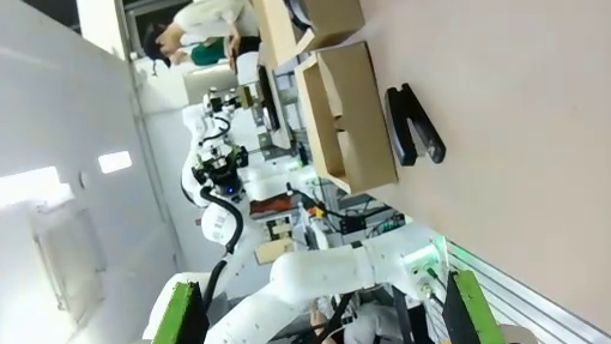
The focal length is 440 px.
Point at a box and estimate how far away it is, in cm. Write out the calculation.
Location: (349, 140)
Opposite edges: (328, 49), (360, 191)
Size in the image = sqrt((360 - 328)**2 + (191 - 49)**2) = 146 px
Real size ~ 23.4 cm
Depth = focal length * real size / size in the image = 440 * 23.4 / 146 = 70.5 cm
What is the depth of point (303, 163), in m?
2.83
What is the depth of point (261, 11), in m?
0.98
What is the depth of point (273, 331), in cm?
93.6
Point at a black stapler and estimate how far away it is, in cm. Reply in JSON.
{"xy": [405, 108], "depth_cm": 54.9}
